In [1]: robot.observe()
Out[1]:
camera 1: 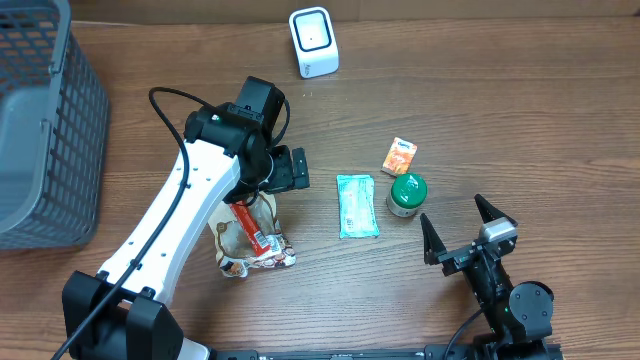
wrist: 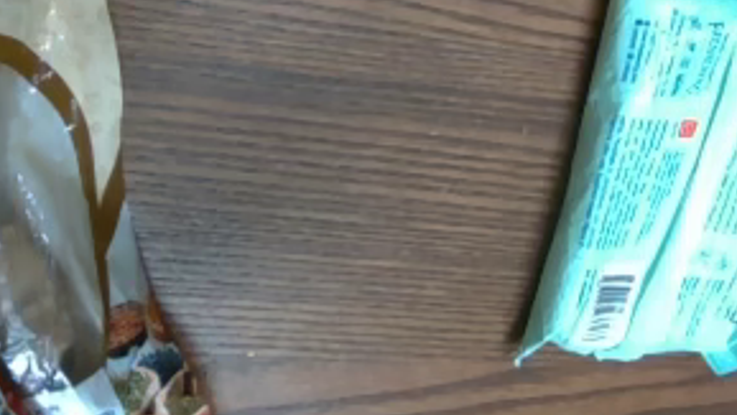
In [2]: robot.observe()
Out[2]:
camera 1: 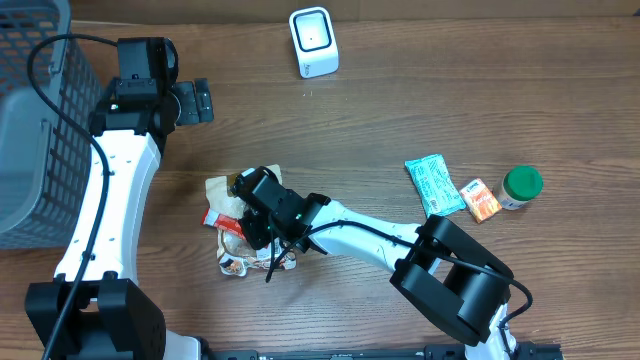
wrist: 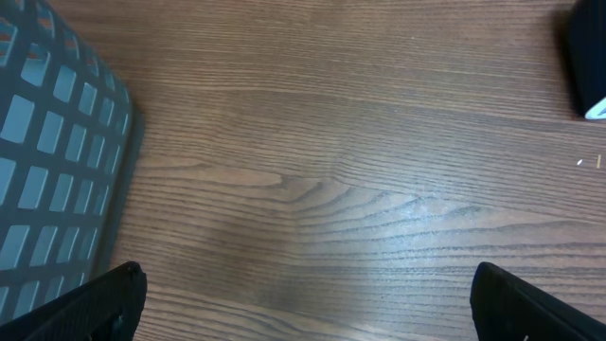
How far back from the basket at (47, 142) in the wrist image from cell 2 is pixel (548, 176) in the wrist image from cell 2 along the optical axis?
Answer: 8.8 centimetres.
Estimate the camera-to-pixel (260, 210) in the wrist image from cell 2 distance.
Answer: 29.9 centimetres.
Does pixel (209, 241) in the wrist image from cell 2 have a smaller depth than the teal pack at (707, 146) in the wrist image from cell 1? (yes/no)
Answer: No.
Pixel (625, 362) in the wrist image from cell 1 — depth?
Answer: 29.8 centimetres.
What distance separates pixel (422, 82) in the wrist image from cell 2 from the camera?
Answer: 31.6 centimetres.
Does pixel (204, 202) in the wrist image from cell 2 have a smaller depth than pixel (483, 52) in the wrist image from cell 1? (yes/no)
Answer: No.
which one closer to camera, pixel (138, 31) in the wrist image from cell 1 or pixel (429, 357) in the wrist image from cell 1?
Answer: Pixel (138, 31) in the wrist image from cell 1.
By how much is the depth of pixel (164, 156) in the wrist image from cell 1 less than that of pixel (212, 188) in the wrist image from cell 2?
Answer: 8.4 centimetres.
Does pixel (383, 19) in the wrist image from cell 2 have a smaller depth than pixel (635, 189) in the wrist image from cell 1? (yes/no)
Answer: No.
